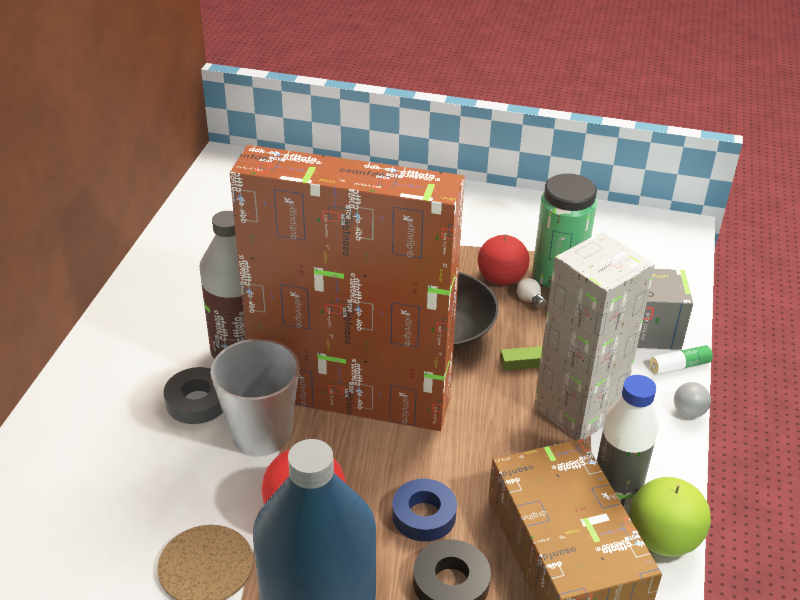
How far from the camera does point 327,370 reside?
1.132 metres

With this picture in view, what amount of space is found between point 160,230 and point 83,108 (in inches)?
9.95

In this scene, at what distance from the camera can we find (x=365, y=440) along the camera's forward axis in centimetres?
114.1

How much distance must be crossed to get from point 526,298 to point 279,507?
0.640m

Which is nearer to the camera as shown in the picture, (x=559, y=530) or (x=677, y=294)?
(x=559, y=530)

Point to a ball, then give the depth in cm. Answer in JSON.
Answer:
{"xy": [692, 400], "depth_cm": 115.1}

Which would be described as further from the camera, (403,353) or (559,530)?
(403,353)

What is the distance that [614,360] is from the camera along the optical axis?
43.05 inches

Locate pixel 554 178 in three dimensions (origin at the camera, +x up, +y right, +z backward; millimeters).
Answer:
(147, 187, -1287)

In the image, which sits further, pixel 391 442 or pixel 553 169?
pixel 553 169

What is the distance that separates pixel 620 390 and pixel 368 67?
2.674 meters

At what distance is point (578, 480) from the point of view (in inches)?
40.29

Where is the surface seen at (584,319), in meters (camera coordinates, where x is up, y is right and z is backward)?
(-0.019, 0.182, -1.051)

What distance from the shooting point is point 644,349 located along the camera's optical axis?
1261 mm

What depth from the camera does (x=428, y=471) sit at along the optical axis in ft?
3.639

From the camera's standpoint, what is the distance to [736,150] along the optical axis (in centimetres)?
140.2

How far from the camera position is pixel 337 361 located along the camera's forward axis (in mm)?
1120

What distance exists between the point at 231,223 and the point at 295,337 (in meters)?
0.136
